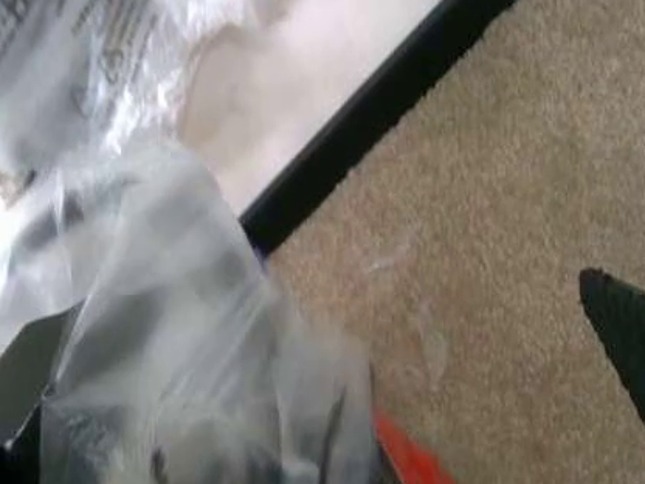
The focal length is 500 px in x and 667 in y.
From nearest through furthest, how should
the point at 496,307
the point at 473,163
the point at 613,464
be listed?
the point at 613,464 < the point at 496,307 < the point at 473,163

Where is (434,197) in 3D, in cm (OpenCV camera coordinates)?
(9.9, -2.9, 44.6)

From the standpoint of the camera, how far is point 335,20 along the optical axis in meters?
0.436

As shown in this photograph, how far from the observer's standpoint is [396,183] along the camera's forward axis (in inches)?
18.75

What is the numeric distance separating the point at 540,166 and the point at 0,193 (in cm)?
39.6

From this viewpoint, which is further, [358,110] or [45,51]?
[358,110]

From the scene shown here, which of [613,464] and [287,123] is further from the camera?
[287,123]

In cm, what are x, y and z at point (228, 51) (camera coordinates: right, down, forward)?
(-7.7, -11.6, 41.5)

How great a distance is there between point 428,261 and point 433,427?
106 mm

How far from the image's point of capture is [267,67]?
0.436 meters

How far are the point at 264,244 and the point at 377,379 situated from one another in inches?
7.14

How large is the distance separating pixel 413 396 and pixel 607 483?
138 millimetres

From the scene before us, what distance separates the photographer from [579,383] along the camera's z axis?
1.073 feet

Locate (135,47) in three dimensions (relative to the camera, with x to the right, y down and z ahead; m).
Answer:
(-0.133, -0.103, 0.358)

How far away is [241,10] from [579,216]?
0.260m

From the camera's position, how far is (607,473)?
0.301 meters

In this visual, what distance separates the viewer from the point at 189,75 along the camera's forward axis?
0.381 meters

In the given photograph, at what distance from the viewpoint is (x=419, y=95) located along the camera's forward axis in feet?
1.604

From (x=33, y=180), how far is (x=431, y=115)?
336 millimetres

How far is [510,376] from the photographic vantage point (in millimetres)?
354

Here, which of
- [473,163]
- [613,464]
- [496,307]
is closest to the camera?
[613,464]

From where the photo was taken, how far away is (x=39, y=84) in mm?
328
